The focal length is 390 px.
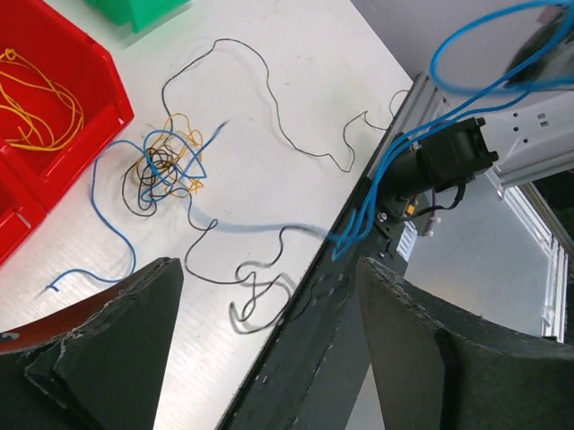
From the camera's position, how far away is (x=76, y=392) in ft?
0.226

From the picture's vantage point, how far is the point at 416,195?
0.634 meters

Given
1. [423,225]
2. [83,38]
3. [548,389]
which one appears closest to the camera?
[548,389]

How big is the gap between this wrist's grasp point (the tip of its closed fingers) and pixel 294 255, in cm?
31.4

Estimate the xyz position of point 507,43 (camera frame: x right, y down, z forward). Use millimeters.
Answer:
(388, -303, 695)

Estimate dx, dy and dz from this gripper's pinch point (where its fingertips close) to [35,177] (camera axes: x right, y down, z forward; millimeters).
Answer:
(-172, -48, 119)

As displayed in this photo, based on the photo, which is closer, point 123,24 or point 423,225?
point 123,24

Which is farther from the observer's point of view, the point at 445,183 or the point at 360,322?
the point at 445,183

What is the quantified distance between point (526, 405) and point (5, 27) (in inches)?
16.11

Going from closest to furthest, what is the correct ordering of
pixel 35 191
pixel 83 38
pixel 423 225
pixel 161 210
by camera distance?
1. pixel 35 191
2. pixel 83 38
3. pixel 161 210
4. pixel 423 225

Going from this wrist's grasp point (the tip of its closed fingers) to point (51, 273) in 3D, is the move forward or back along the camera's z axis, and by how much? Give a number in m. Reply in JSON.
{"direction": "forward", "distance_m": 0.154}

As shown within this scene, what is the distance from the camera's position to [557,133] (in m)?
0.475

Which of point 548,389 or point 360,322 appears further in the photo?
point 360,322

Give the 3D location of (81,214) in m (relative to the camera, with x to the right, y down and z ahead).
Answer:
(-0.181, 0.000, 0.329)

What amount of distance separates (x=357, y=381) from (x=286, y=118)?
0.343 meters

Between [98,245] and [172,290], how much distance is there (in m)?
0.234

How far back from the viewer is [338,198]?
534 millimetres

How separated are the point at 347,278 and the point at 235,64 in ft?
1.010

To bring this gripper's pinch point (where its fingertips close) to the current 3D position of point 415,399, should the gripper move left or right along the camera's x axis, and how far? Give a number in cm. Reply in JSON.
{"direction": "right", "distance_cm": 3.8}

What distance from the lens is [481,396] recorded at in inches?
2.42

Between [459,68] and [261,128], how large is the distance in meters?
0.491

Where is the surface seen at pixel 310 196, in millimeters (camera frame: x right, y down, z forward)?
(29, -23, 503)

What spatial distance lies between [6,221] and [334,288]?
1.154 feet

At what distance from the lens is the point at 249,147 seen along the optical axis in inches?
18.31

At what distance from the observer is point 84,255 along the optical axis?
1.056ft

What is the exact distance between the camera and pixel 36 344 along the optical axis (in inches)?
2.54

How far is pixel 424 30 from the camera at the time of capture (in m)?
0.734
